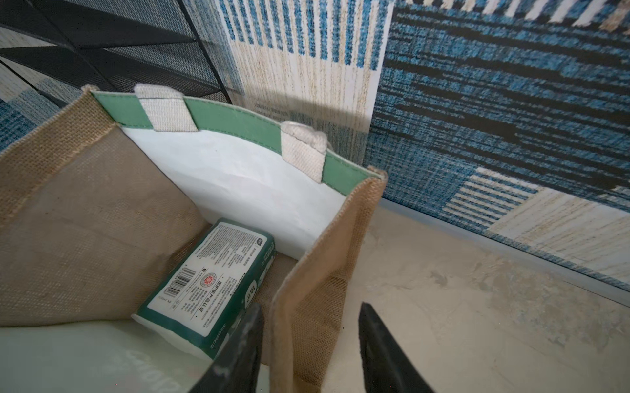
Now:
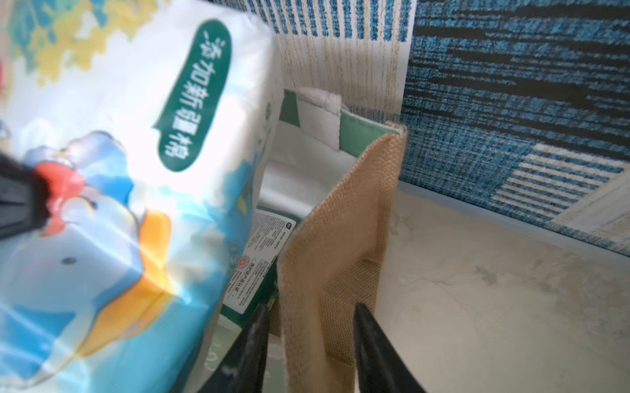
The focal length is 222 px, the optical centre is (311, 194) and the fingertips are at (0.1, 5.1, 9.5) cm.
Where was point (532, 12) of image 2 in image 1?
[478, 63]
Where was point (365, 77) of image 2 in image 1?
[338, 96]
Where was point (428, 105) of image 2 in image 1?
[393, 127]
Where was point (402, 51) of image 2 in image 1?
[372, 78]
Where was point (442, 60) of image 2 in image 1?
[407, 91]
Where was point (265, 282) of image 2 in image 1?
[232, 301]
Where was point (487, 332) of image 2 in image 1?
[440, 329]
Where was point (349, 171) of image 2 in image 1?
[338, 214]
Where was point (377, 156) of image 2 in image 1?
[359, 195]
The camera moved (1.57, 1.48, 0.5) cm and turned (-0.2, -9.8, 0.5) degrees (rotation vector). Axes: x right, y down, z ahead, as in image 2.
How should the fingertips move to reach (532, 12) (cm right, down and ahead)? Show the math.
In image 1: (478, 63)
Lens distortion: small
With the camera's turn undone = (478, 63) rotated by (0.2, 9.8, -0.5) degrees = (546, 38)
Parallax in y = 38 - 12 = 26 px
Pixels from centre = 38 - 194 = -156 px
Depth = (focal length * move down - pixels from centre * move ahead) / parallax = (222 * 1.48 - (-156) * 0.5) / 26 = (328.56 - (-78)) / 26 = 406.56 / 26 = 15.6 cm
Right of the camera ≈ 15.6 cm
Down from the camera ≈ -12.0 cm
From the fingertips = (right, down, depth) - fingertips = (15.6, -12.0, 15.6) - (0.1, 5.1, 9.5) = (15.5, -17.1, 6.1) cm
Between the fingers? no
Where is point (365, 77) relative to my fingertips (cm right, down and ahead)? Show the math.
In image 1: (338, 96)
Lens distortion: small
With the camera's turn undone = (338, 96) rotated by (0.2, 9.8, -0.5) degrees = (377, 91)
Parallax in y = 91 - 77 = 14 px
Pixels from centre = 91 - 194 = -103 px
Depth = (focal length * move down - pixels from centre * move ahead) / parallax = (222 * 1.48 - (-103) * 0.5) / 14 = (328.56 - (-51.5)) / 14 = 380.06 / 14 = 27.1 cm
Right of the camera ≈ 6.6 cm
Down from the camera ≈ -13.4 cm
From the fingertips = (right, down, depth) - fingertips = (6.6, -13.4, 27.1) - (0.1, 5.1, 9.5) = (6.5, -18.5, 17.6) cm
Between the fingers? no
